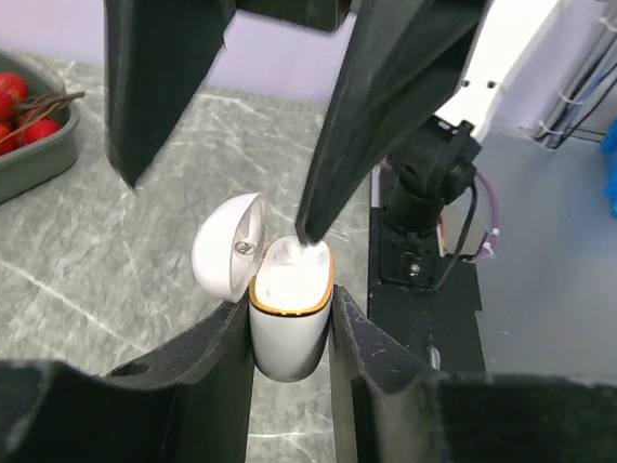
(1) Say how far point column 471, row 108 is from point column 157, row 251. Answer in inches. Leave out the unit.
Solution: 13.5
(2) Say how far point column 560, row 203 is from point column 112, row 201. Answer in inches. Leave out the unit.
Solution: 23.3
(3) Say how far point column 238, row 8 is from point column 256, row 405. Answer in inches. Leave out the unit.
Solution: 11.9
